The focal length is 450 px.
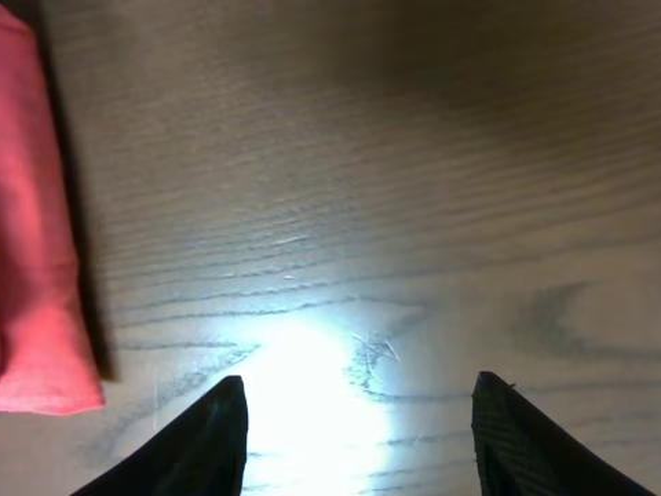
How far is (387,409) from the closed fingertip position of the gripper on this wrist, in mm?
142

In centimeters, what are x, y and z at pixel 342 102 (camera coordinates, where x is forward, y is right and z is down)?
(20.0, 0.6, -6.5)

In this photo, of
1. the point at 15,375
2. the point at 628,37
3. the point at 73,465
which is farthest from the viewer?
the point at 73,465

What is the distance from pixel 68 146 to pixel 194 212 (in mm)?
64

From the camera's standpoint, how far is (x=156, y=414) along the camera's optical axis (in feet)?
0.763

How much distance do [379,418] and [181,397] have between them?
3.98 inches

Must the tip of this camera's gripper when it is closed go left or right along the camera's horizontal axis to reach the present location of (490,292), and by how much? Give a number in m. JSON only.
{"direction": "right", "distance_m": 0.073}

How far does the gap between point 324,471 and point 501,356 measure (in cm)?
11.0

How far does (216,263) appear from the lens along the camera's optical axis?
217 mm

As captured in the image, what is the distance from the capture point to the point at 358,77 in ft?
0.648

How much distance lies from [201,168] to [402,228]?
97 mm

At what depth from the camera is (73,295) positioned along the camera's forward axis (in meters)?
0.210

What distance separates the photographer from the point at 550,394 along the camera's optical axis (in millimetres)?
221

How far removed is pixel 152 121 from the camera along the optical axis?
0.674 ft

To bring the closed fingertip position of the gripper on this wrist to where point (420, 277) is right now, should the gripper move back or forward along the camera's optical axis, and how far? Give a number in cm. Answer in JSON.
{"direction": "forward", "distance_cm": 11.8}

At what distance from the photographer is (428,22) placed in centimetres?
19.2

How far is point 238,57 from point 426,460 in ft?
0.714

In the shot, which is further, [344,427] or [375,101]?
[344,427]

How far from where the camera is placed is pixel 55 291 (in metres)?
0.205

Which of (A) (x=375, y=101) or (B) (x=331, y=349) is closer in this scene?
(A) (x=375, y=101)

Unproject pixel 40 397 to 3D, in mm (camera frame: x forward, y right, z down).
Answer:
(215, -134, 70)

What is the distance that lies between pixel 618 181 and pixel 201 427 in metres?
0.211

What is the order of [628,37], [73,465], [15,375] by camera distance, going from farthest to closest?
[73,465], [15,375], [628,37]

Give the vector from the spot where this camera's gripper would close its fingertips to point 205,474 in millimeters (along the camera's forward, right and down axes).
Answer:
(-21, -26, 2)

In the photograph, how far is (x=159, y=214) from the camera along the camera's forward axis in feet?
0.700

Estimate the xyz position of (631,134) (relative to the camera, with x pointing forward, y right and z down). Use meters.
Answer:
(0.196, 0.139, -0.052)

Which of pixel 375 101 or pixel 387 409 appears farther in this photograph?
pixel 387 409
